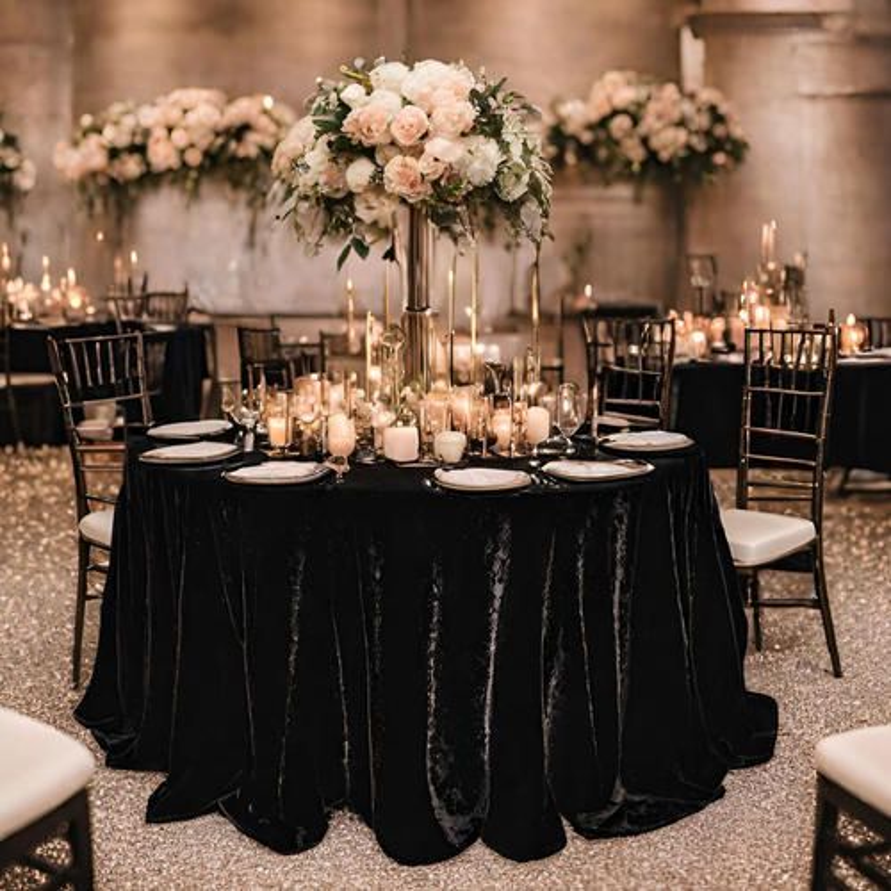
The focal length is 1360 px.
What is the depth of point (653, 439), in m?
3.973
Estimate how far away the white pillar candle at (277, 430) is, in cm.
389.6
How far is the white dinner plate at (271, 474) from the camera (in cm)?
349.7
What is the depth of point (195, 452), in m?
3.779
